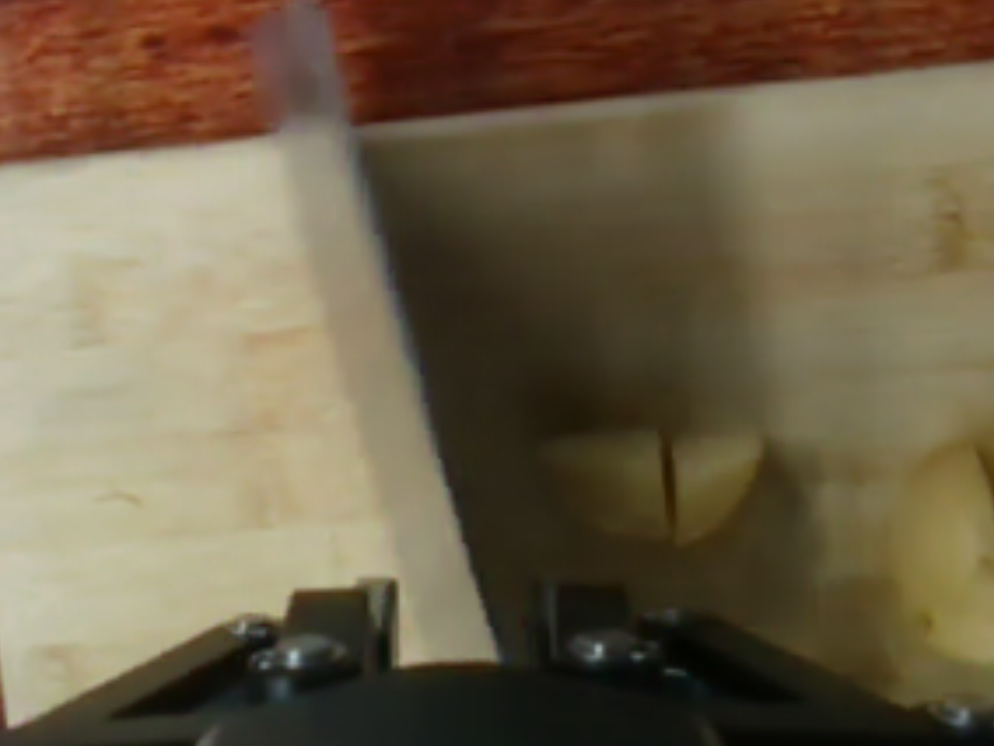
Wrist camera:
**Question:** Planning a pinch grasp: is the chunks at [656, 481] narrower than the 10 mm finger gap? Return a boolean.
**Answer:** false

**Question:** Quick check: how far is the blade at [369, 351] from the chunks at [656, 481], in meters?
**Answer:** ~0.062 m

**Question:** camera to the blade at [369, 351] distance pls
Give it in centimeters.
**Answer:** ~31.5 cm

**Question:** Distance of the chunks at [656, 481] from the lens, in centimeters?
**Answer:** ~30.6 cm

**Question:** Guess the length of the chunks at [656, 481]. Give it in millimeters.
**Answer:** ~38 mm

